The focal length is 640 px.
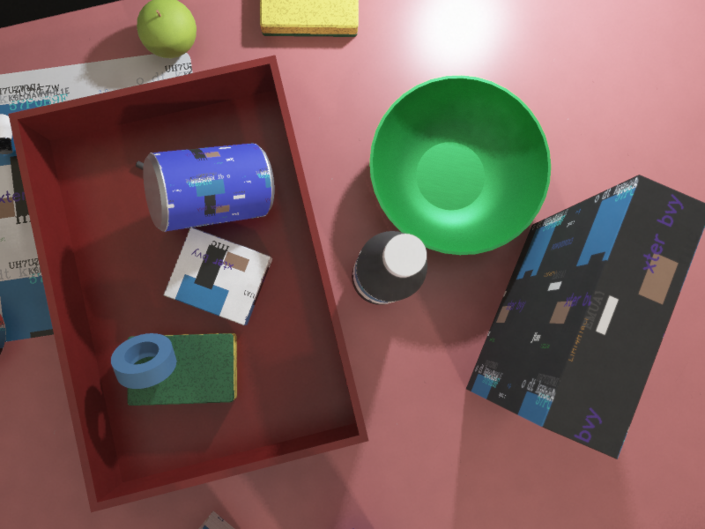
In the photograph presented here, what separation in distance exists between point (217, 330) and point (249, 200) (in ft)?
0.48

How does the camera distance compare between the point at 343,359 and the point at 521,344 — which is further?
the point at 343,359

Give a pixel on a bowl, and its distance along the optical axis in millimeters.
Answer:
[460, 164], 697 millimeters

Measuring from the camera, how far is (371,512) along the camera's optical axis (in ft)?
2.18

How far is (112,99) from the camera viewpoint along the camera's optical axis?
618mm

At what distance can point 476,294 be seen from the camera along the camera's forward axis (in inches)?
27.13

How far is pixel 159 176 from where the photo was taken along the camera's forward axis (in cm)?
57.5

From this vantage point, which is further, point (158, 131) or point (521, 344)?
point (158, 131)

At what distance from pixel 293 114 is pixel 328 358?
0.872 ft

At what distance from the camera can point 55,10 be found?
108.0 centimetres

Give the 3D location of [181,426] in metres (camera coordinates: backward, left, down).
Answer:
(-0.662, 0.176, 0.167)

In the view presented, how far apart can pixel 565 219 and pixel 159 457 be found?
0.46 m

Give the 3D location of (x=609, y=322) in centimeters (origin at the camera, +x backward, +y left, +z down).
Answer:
(-44.6, -17.8, 4.0)

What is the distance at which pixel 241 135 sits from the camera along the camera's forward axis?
69.1 cm

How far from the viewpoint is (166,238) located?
0.68 metres

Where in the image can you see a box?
[218, 276]

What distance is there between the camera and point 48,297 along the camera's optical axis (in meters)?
0.60

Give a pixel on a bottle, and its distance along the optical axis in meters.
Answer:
(389, 267), 0.456 meters

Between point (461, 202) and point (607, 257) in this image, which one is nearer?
point (607, 257)

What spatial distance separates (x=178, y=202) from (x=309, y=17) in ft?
0.84
